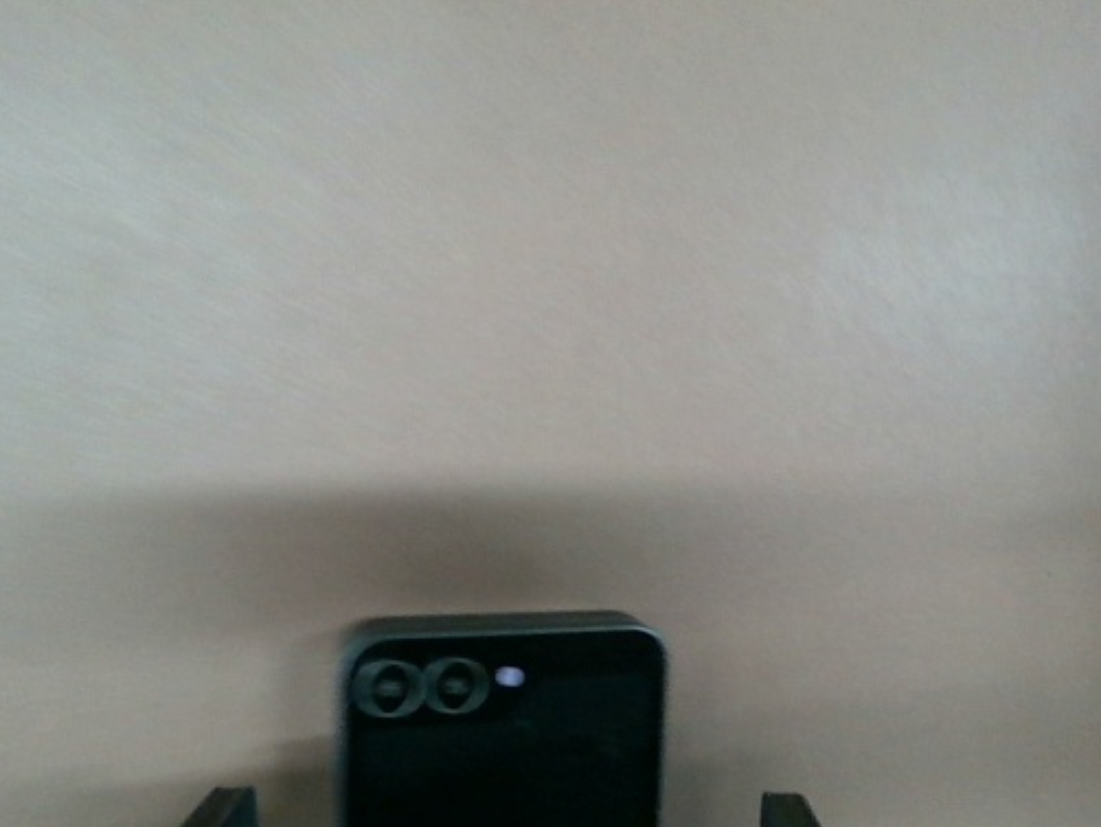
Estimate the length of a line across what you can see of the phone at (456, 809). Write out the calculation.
Real span ≈ 5.9 cm
Edge pixels: (341, 809), (656, 809)
Apparent span = 656 − 341 = 315 px
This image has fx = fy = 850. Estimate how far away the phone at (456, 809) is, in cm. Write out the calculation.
Depth = focal length × real span ÷ apparent span = 850 × 5.9 ÷ 315 = 15.9 cm
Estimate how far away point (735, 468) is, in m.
0.205
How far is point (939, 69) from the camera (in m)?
0.211
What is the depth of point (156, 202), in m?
0.163
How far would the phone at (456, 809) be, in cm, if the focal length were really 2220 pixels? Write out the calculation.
Depth = focal length × real span ÷ apparent span = 2220 × 5.9 ÷ 315 = 41.6 cm
